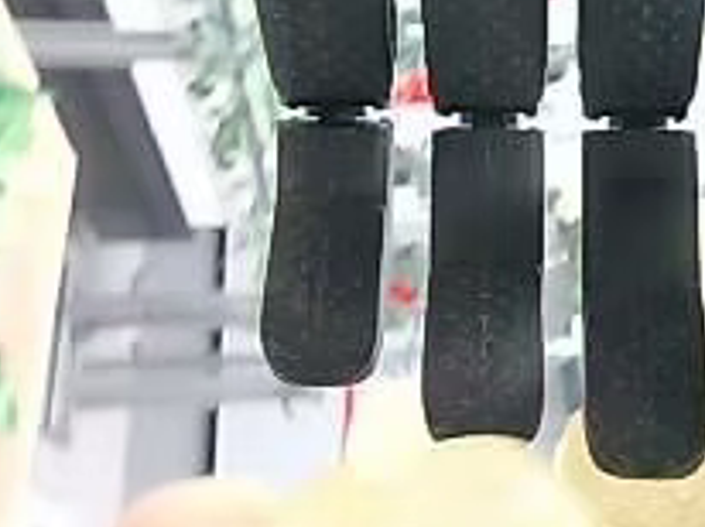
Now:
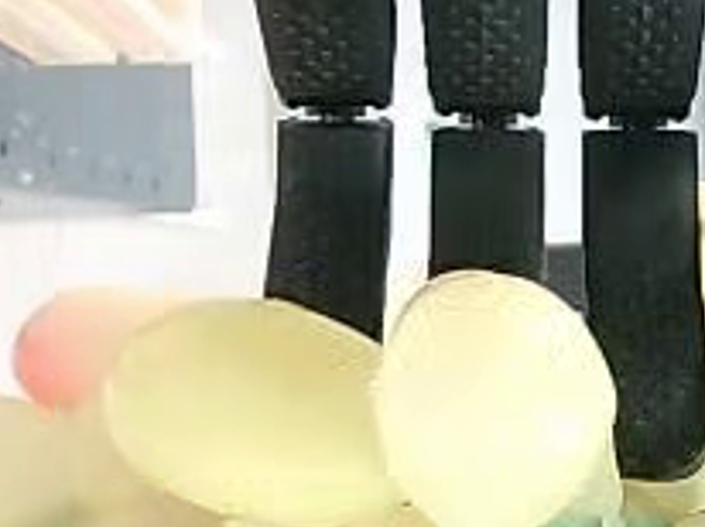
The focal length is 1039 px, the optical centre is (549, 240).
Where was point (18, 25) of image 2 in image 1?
out of view
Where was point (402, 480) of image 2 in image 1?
moved
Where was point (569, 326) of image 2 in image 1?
moved
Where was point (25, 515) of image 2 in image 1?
moved
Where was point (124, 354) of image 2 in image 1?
moved
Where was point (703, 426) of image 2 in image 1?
moved
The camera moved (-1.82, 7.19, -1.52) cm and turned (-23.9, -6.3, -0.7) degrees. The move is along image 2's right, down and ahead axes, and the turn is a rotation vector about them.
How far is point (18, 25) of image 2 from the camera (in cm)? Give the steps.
In image 1: out of view, so can't triangulate
Estimated depth ≈ 70.6 cm
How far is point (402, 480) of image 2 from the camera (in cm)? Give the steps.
In image 1: it moved, so can't triangulate
Estimated depth ≈ 9.0 cm
